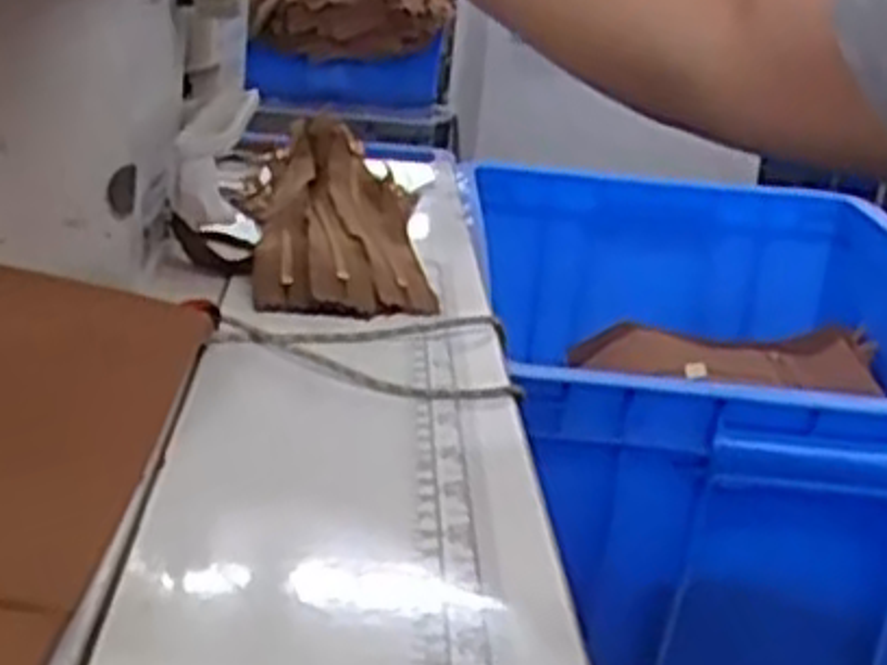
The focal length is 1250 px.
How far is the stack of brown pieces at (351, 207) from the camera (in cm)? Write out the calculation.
Edges: (337, 120), (339, 315)
Physical size ≈ 9.4 cm
Apparent size = sqrt((339 - 337)^2 + (315 - 120)^2) = 195 px
Depth = focal length * physical size / apparent size = 1250 * 9.4 / 195 = 60.3 cm
